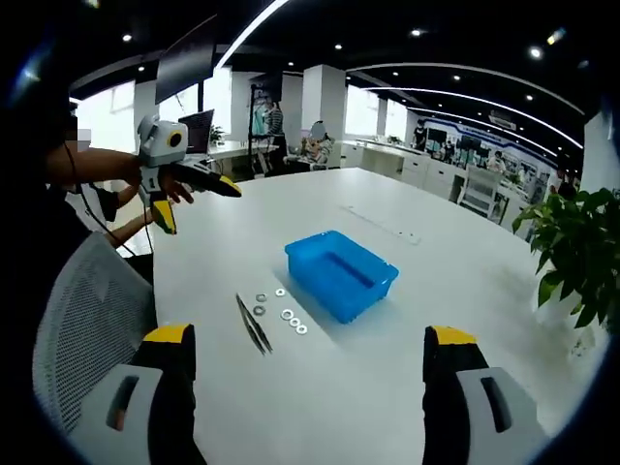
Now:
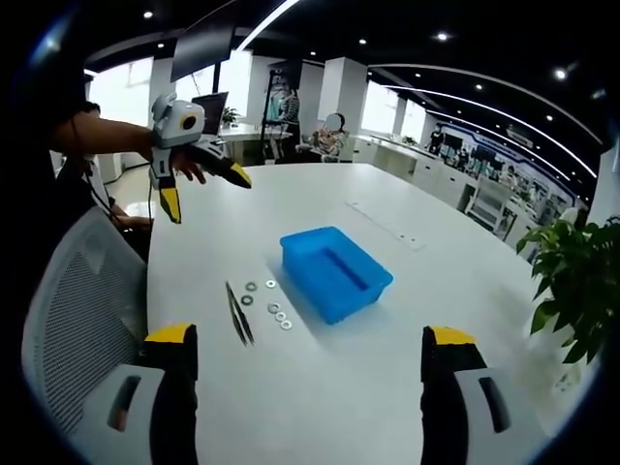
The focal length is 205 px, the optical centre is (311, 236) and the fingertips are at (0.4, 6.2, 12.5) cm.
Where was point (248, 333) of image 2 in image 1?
[265, 341]
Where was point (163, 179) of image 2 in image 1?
[154, 193]
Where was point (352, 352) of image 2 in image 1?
[367, 348]
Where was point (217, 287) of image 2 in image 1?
[226, 299]
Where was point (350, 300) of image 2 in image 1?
[359, 299]
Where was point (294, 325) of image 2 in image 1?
[310, 329]
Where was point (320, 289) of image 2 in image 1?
[330, 290]
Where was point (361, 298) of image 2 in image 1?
[370, 296]
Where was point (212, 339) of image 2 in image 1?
[228, 351]
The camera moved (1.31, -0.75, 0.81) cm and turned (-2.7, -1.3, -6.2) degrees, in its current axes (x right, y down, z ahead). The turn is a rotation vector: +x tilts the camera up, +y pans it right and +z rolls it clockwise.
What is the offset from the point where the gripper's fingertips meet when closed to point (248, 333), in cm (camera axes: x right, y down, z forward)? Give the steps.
In image 1: (265, 341)
Lens distortion: significant, but it mostly cancels in the depth
With the camera's turn undone = (265, 341) rotated by (2.7, 1.3, 6.2) degrees = (261, 323)
Disparity in x = 261 - 248 = 13 px
Pixels from centre = 261 - 311 = -50 px
Depth = (focal length * move right - pixels from centre * move ahead) / disparity = (205 * 1.31 - (-50) * 0.81) / 13 = (268.55 - (-40.5)) / 13 = 309.05 / 13 = 23.8 cm
Right of the camera ≈ -8.1 cm
Down from the camera ≈ 12.6 cm
From the fingertips = (right, down, depth) - fingertips = (-8.1, 12.6, 23.8) - (0.4, 6.2, 12.5) = (-8.5, 6.4, 11.3) cm
If I closed now, would that point be between the fingertips? no
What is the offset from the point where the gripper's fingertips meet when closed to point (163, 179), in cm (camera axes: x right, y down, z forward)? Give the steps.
In image 1: (154, 193)
Lens distortion: too large to triangulate
Estimated depth ≈ 21.8 cm
Right of the camera ≈ -20.1 cm
Down from the camera ≈ -7.8 cm
From the fingertips = (right, down, depth) - fingertips = (-20.1, -7.8, 21.8) - (0.4, 6.2, 12.5) = (-20.5, -14.0, 9.3) cm
If I closed now, would that point be between the fingertips? no
